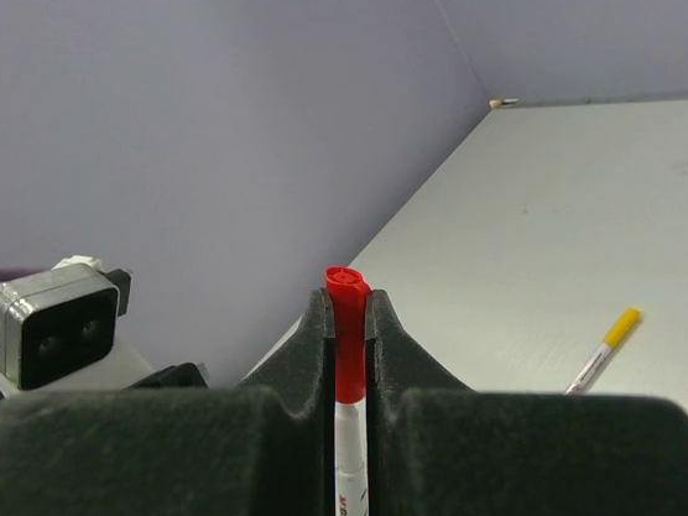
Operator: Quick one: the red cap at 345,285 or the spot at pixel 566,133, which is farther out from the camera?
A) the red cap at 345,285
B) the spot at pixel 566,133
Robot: B) the spot at pixel 566,133
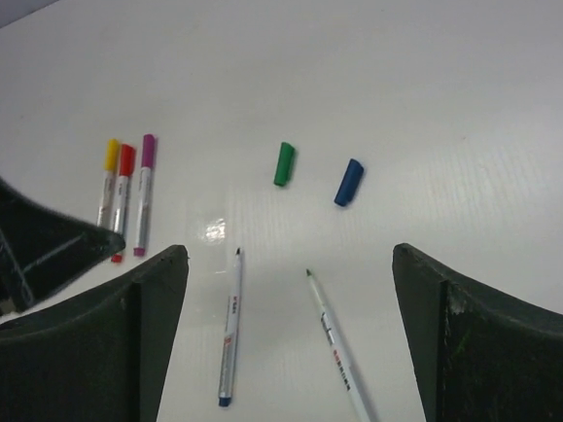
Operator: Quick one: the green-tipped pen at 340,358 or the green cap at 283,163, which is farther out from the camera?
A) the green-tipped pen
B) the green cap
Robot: B) the green cap
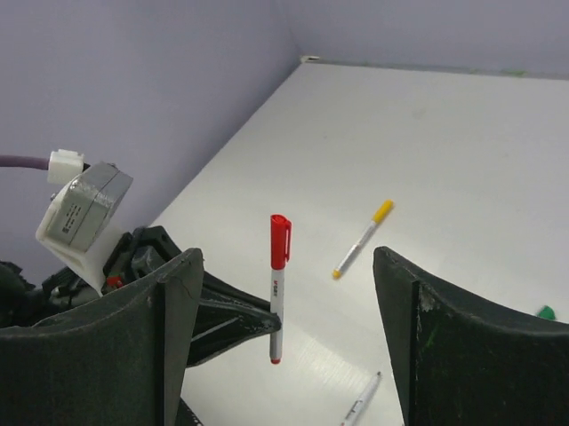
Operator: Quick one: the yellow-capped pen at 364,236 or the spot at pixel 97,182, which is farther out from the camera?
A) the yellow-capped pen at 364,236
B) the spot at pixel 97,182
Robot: A) the yellow-capped pen at 364,236
